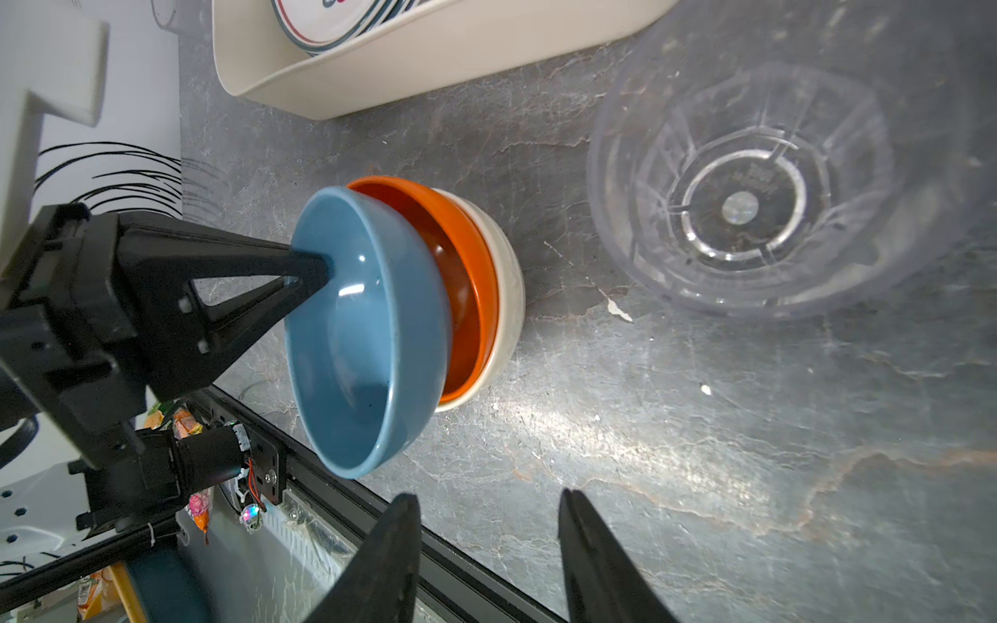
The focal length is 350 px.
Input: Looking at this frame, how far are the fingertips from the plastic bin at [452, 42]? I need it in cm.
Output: 20.1 cm in a straight line.
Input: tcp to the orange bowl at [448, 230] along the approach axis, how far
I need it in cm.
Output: 8.4 cm.
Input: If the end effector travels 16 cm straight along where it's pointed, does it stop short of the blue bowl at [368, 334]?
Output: No.
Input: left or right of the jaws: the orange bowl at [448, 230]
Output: Hmm, left.
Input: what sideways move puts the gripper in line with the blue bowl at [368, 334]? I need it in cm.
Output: Should be 6.4 cm to the left.
